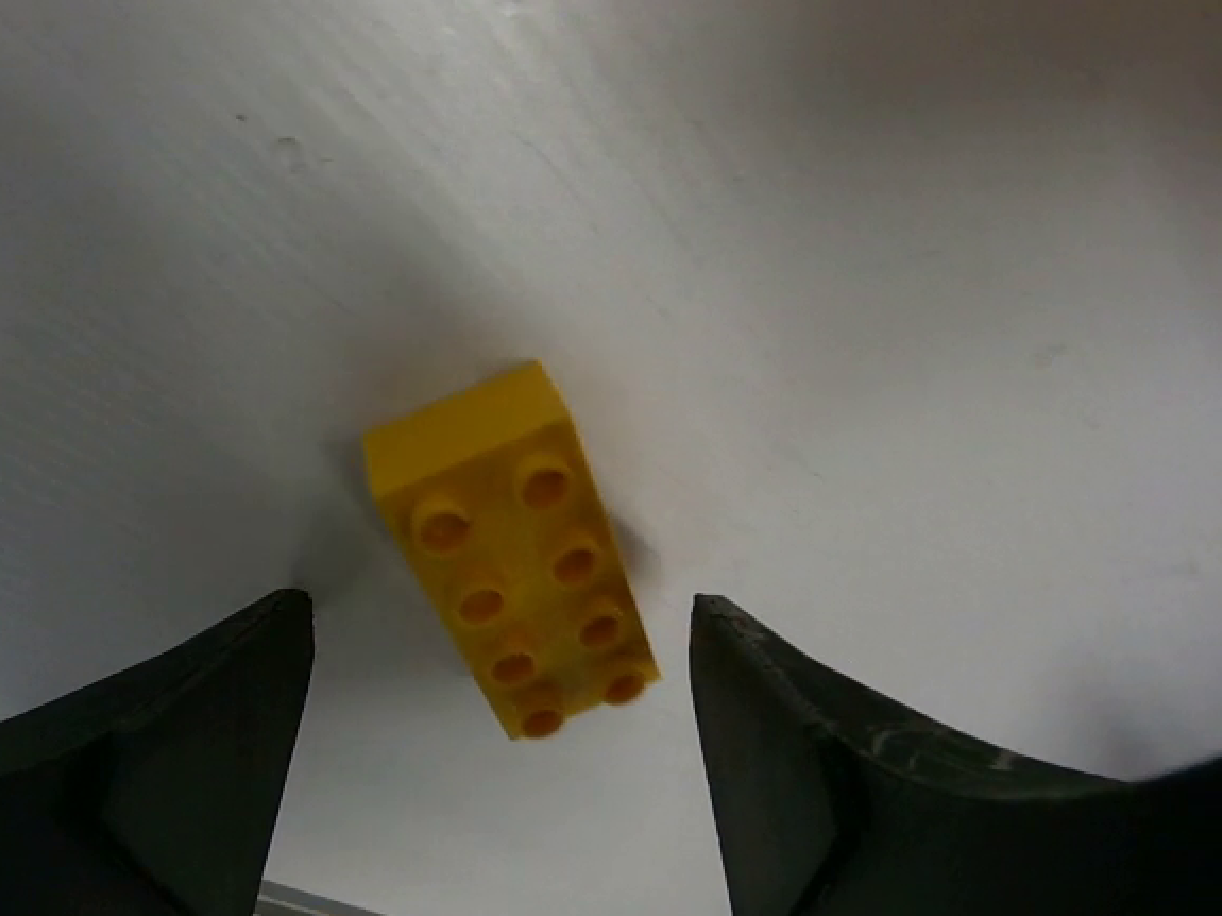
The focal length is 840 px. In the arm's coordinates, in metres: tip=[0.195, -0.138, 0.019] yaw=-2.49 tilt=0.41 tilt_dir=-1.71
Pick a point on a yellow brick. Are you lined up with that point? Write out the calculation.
Yellow brick: at (511, 549)
Where the gripper would land: (496, 611)
Gap right in the picture ≈ 0.000 m
Gap up in the picture ≈ 0.020 m
Picture right, in the arm's axes = (cos(yaw), sin(yaw)) = (cos(-2.49), sin(-2.49)) = (-0.795, -0.606)
Picture up, in the arm's axes = (-sin(yaw), cos(yaw)) = (0.606, -0.795)
Move = gap right · picture right + gap up · picture up = 0.000 · (-0.795, -0.606) + 0.020 · (0.606, -0.795) = (0.012, -0.016) m
New position = tip + move = (0.195, -0.138) + (0.012, -0.016) = (0.207, -0.154) m
Length of the move = √(0.012² + (-0.016)²) = 0.02000 m
Lined up (within 0.02 m)? 0.02000 ≥ 0.02, so no
